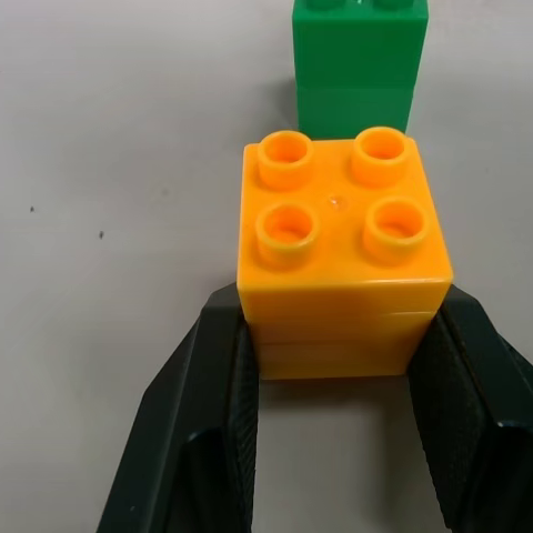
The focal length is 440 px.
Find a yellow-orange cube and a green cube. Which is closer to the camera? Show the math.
Yellow-orange cube: at (342, 261), depth ~ 6.9 cm
Green cube: at (360, 56), depth ~ 10.5 cm
Compare the depths: 6.9 < 10.5
Answer: yellow-orange cube
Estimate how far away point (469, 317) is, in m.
0.074
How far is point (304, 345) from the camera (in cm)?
8.1
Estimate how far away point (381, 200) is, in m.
0.071
